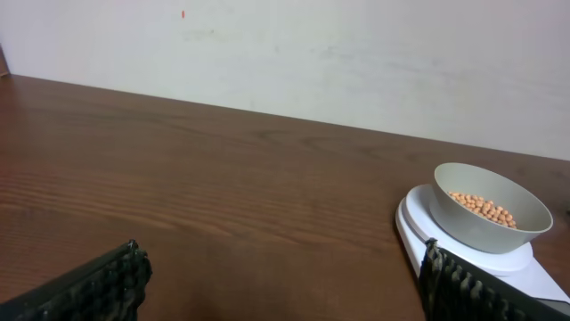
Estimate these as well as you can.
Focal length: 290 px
The TCP must translate sideways to align with the scale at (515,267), by 23.7 centimetres to the right.
In the gripper's forward direction, the gap from the tips to the scale measures 14.9 centimetres.
Looking down the gripper's axis, the fingertips are behind the bowl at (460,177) by 24.9 centimetres.
In the gripper's frame, the scale sits relative to its pointing line, up or down, at 15.8 centimetres down.
